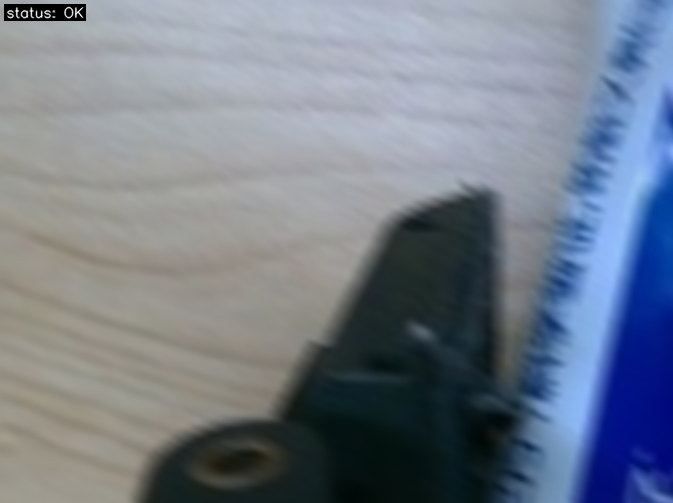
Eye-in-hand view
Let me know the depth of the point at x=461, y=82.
12.5 centimetres
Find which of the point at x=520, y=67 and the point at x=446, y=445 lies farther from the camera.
The point at x=520, y=67
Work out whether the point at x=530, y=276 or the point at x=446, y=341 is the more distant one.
The point at x=530, y=276
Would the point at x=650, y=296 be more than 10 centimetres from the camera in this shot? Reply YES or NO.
NO
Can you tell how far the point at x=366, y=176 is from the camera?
12.5 centimetres
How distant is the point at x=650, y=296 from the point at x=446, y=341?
1.8 centimetres
